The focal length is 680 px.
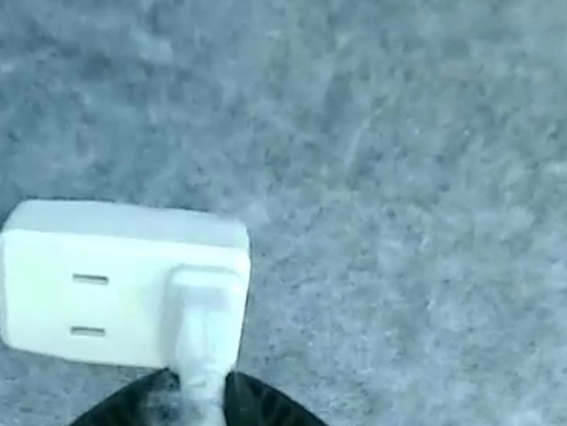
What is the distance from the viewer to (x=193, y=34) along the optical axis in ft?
0.410

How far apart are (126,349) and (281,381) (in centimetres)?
4.2

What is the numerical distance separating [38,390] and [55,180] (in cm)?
6.1

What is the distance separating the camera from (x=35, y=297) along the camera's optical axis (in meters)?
0.137

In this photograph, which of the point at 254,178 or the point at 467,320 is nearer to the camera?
the point at 254,178

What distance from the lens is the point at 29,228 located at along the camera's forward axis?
0.434ft

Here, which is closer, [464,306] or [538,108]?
[538,108]

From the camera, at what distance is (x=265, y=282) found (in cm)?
15.3

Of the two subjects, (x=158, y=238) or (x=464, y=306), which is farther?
(x=464, y=306)

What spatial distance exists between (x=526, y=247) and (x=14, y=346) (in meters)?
0.113

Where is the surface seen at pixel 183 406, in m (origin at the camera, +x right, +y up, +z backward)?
(-0.018, -0.034, -0.118)

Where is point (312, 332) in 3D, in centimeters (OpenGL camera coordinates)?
(0.7, -2.8, -16.1)

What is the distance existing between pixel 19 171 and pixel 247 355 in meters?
0.067

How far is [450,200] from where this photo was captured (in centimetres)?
14.4

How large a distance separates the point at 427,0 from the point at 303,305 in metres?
0.069

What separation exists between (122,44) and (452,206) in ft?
0.240

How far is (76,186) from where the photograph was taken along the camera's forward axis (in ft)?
0.457

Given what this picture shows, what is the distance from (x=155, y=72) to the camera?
0.421ft

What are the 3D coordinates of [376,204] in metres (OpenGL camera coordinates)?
(0.019, 0.002, -0.144)

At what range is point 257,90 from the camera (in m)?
0.131

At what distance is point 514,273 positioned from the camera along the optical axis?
0.506 feet
